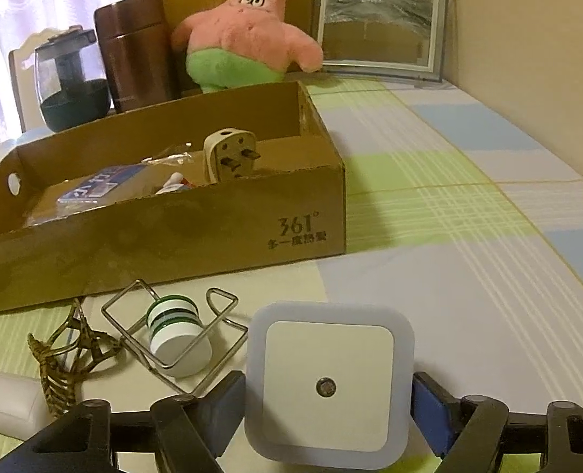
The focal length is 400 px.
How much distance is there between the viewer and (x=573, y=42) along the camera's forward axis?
0.312 m

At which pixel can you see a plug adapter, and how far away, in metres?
(227, 157), 0.333 metres

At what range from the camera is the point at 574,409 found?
0.229 ft

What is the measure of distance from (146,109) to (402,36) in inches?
15.94

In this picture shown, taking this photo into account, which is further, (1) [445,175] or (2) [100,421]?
(1) [445,175]

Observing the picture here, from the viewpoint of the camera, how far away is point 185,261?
0.830 feet

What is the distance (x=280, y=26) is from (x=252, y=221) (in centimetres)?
42.3

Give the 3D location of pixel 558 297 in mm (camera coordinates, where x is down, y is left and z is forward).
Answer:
(35, -171, 216)

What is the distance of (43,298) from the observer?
0.836 feet

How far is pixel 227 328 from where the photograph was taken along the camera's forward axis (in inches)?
8.92

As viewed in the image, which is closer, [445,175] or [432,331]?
[432,331]

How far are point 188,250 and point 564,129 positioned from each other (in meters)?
0.400

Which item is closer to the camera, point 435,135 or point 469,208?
point 469,208

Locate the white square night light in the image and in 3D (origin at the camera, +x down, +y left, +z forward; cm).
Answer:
(327, 387), at (5.1, -1.2, 12.8)

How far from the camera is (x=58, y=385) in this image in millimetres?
193

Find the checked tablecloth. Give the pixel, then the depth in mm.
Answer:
[518, 288], 227 mm

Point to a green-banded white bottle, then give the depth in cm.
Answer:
[178, 336], 18.6 cm

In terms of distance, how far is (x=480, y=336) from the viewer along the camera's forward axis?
20.1 cm

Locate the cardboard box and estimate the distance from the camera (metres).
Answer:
(200,229), 0.241 metres

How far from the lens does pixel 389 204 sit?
31.5 centimetres

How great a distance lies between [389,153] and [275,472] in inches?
12.53

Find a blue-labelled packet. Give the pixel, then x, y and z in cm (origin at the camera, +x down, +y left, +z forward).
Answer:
[106, 186], at (-4.4, 15.4, 30.8)

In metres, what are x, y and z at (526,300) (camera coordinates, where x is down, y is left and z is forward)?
(0.037, -0.146, 0.218)
